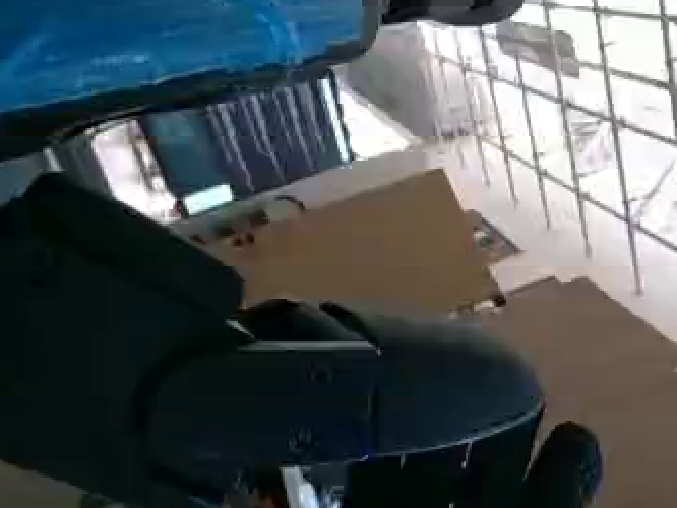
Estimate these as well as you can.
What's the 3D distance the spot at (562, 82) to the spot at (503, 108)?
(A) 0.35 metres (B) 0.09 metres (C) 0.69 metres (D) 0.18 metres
C
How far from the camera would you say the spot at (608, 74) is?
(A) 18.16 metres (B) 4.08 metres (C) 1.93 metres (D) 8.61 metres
B
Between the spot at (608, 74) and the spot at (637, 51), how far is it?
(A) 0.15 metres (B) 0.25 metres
B
